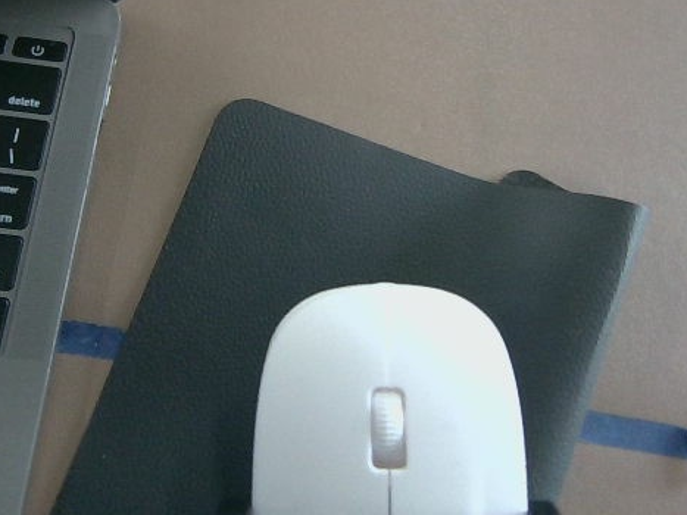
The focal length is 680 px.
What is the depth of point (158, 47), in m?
0.241
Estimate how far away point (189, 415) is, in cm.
20.9
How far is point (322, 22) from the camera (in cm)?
25.1
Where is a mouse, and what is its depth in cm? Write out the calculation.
Pixel: (365, 449)
Opposite edges: (258, 398), (518, 398)
Apparent size = 518 - 258 = 260 px
Physical size ≈ 5.9 cm
Depth = focal length * physical size / apparent size = 680 * 5.9 / 260 = 15.4 cm
